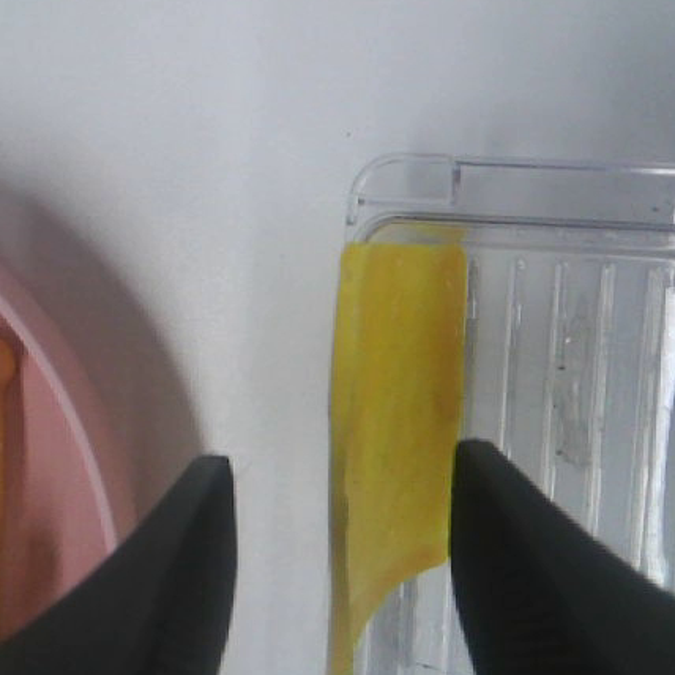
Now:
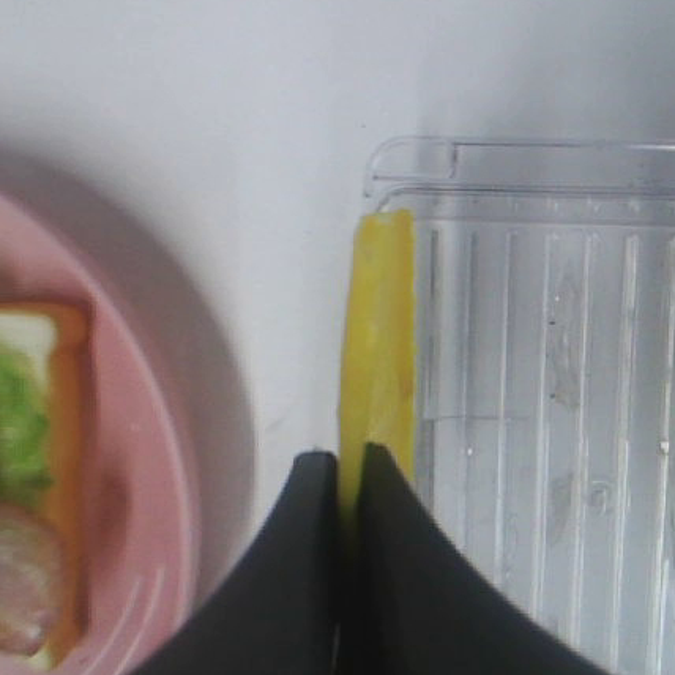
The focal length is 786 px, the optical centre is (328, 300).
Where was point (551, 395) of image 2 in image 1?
[557, 451]
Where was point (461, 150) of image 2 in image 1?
[464, 171]
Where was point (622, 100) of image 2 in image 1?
[647, 112]
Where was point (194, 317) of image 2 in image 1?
[144, 353]
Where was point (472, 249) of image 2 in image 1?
[470, 281]
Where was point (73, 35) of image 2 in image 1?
[5, 17]
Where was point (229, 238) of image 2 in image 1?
[186, 262]
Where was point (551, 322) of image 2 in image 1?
[560, 367]
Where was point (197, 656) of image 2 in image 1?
on the gripper
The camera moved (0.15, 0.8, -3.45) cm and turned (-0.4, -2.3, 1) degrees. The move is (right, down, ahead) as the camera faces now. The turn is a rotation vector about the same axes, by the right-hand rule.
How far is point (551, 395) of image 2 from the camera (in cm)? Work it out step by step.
Match in image 1: (557, 451)
Lens distortion: small
With the camera's turn undone = (557, 451) rotated by (0.4, 2.3, -1) degrees = (594, 443)
Parallax in y = 443 - 395 = 48 px
Pixels from centre = 443 - 300 = 143 px
Depth = (focal length × move down - pixels from centre × move ahead) / parallax = (786 × 0.8 - 143 × (-3.45)) / 48 = (628.8 - (-493.35)) / 48 = 1122.15 / 48 = 23.4 cm
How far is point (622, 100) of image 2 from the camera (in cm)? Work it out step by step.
Match in image 1: (647, 112)
Lens distortion: small
With the camera's turn undone = (647, 112) rotated by (0.4, 2.3, -1) degrees = (682, 97)
Parallax in x = 682 - 622 = 60 px
Pixels from centre = 682 - 328 = 354 px
Depth = (focal length × move right - pixels from centre × move ahead) / parallax = (786 × 0.15 - 354 × (-3.45)) / 60 = (117.9 - (-1221.3)) / 60 = 1339.2 / 60 = 22.3 cm
